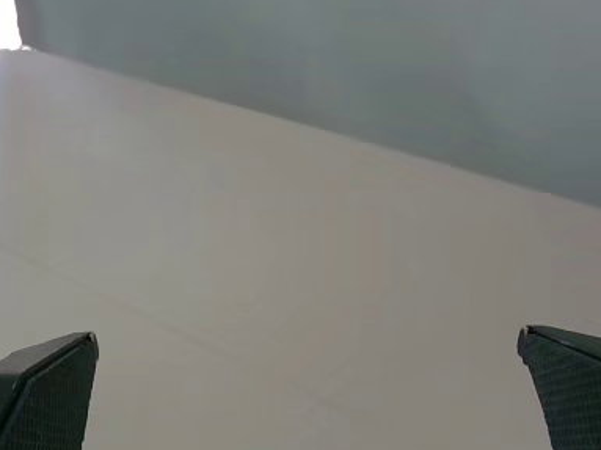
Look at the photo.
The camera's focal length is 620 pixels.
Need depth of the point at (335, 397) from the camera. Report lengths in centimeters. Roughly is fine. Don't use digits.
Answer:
thirty-four centimetres
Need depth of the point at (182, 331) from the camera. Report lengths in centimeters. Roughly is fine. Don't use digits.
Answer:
thirty-seven centimetres
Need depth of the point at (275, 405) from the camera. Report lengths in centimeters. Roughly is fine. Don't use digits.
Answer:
thirty-three centimetres
